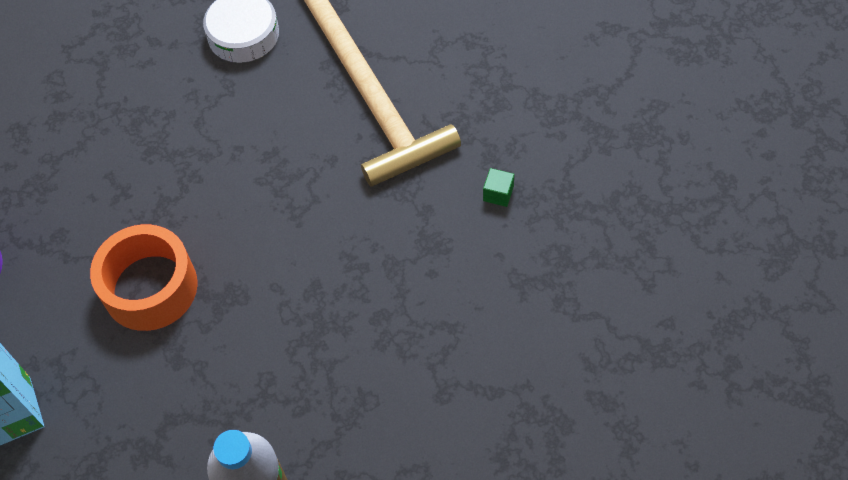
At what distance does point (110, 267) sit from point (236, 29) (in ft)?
1.064

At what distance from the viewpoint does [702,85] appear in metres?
1.310

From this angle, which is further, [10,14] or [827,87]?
[10,14]

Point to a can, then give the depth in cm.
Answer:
(241,29), 133.3 cm

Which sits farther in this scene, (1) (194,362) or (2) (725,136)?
(2) (725,136)

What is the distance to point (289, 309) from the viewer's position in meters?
1.192

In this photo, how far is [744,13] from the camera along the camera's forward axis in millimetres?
1358

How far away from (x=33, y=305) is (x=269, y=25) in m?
0.412

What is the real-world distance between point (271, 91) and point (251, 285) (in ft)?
0.825

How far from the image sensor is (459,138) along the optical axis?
4.142 ft

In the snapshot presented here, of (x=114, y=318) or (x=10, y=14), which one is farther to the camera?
(x=10, y=14)

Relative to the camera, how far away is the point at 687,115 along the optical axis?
1.290m

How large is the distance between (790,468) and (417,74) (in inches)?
23.35

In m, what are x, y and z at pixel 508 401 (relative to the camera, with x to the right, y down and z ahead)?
(0.083, 0.159, 1.133)

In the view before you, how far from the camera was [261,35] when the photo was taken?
1329 mm

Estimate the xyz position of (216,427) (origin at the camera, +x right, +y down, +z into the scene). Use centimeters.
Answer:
(-20.4, 18.4, 113.2)

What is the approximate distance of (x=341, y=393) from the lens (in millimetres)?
1144

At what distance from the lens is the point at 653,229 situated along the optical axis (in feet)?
4.005

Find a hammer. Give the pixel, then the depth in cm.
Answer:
(381, 106), 128.3 cm
